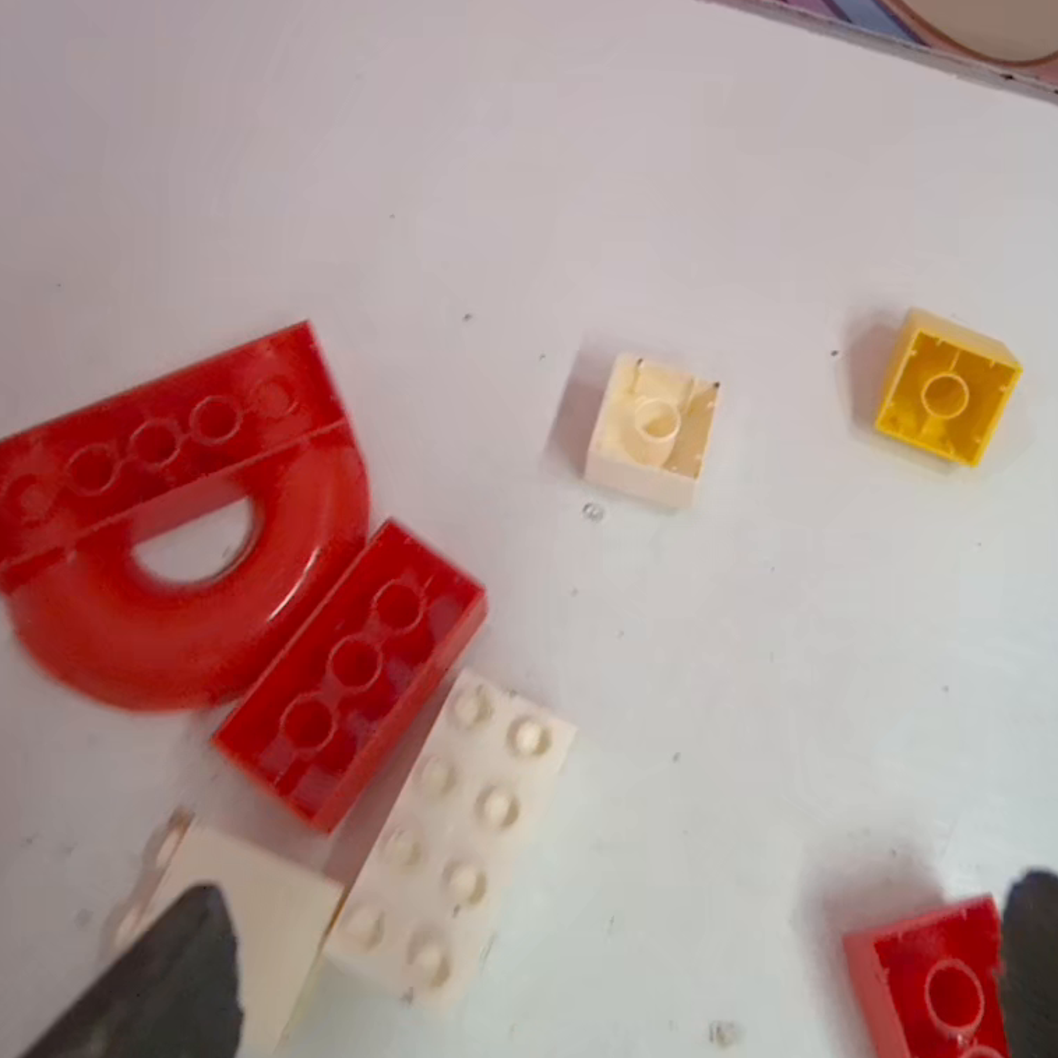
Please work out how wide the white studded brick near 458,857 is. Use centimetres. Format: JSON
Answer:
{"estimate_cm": 2.9}
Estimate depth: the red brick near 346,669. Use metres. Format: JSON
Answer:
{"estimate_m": 0.230}
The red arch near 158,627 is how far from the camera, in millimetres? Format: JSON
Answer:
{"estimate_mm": 235}
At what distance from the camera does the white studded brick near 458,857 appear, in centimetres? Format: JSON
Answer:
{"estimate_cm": 21.1}
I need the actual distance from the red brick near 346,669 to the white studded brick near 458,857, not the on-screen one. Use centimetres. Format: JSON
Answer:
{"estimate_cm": 5.0}
